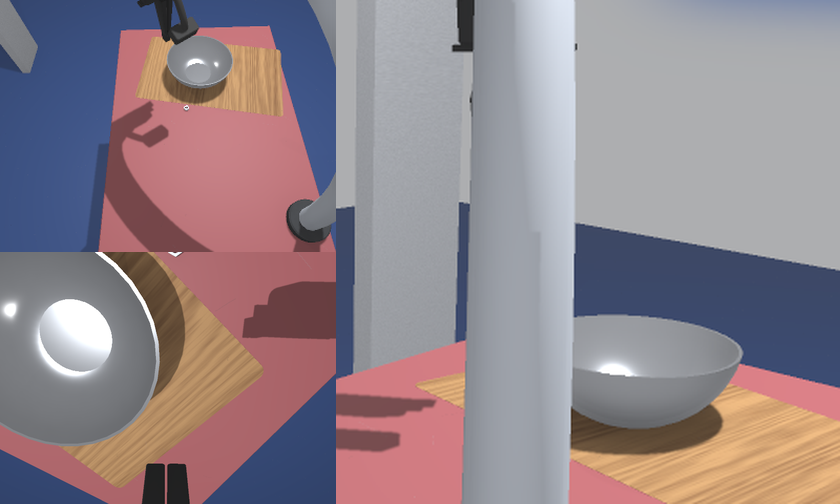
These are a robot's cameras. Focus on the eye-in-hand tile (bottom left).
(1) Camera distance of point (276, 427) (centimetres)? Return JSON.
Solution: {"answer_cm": 29.9}
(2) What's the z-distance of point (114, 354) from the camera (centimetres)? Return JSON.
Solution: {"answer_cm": 27.0}
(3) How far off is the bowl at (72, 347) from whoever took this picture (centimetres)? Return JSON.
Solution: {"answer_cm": 27.1}
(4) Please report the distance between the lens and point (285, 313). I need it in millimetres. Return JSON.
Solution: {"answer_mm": 248}
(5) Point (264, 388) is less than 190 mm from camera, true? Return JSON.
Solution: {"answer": false}
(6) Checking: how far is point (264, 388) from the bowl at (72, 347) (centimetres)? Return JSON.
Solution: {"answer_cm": 21.5}
